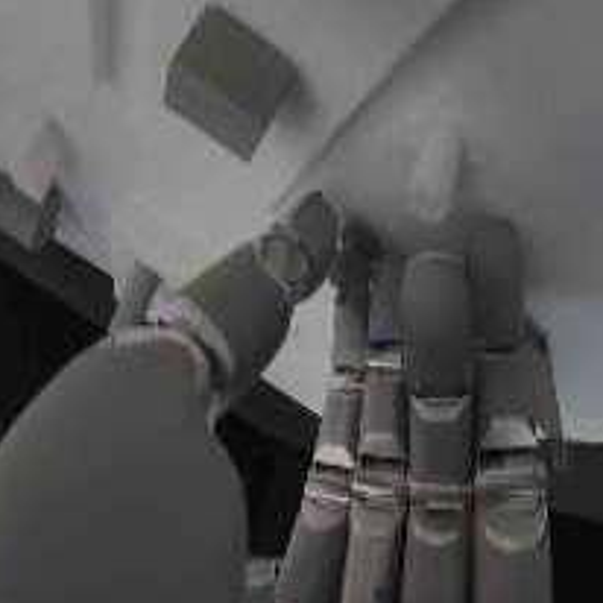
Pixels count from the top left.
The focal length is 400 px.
Could you estimate how far the surface at (x=370, y=264) is from the camera? [cm] Number only.
12.9
the depth at the surface at (x=136, y=30)? [cm] Number only.
9.5
what is distance of the surface at (x=349, y=71) to the camera
[cm] Number only.
7.7
Depth to the surface at (x=24, y=209), please. [cm] Number only.
19.4
Work out how far the surface at (x=583, y=349) is from the camera's viewpoint. [cm] Number only.
11.2
How far off is the surface at (x=349, y=71) from the surface at (x=250, y=136)? [cm] Number only.
2.2
What's the range from the camera to the surface at (x=139, y=141)? [cm] Number only.
13.6
Let me know the depth of the surface at (x=250, y=136). [cm] Number only.
7.8
